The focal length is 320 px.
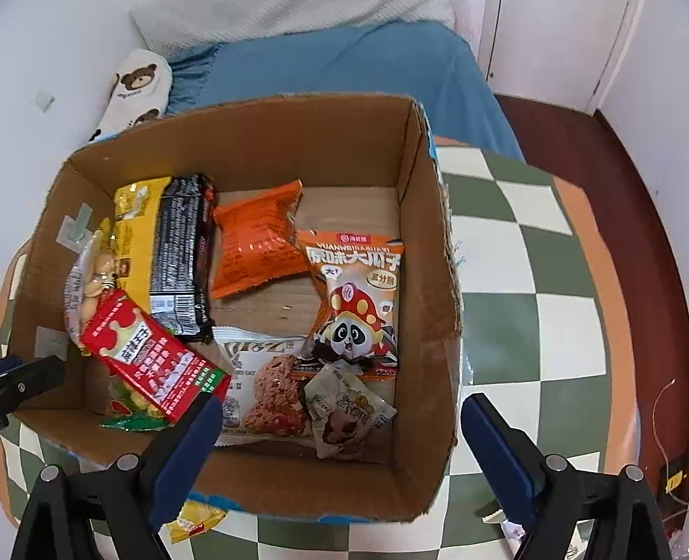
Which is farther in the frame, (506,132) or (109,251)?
(506,132)

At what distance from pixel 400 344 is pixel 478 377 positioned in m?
0.07

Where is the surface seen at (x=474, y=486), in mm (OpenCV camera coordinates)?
(119, 182, 221)

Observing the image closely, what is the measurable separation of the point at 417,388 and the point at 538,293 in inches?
6.45

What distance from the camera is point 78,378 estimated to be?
242 mm

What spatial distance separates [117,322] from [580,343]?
422 millimetres

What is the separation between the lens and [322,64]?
997mm

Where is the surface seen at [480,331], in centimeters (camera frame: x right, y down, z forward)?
(11.6, 4.2, 24.8)

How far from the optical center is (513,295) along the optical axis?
25.7 centimetres

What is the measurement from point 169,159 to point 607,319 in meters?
0.46

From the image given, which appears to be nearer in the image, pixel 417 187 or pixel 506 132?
pixel 417 187

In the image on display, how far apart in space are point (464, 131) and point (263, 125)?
0.77 m

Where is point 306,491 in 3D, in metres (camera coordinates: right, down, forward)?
(-0.021, 0.118, 0.147)

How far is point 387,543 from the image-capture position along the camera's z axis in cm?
20.5

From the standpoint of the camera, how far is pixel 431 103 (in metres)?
0.85

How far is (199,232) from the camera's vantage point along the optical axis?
25.7 cm

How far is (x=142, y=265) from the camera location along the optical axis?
243mm

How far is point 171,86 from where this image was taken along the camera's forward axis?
1089mm

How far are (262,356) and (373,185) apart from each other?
0.613ft

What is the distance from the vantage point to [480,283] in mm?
262

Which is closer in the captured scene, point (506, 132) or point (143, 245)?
point (143, 245)
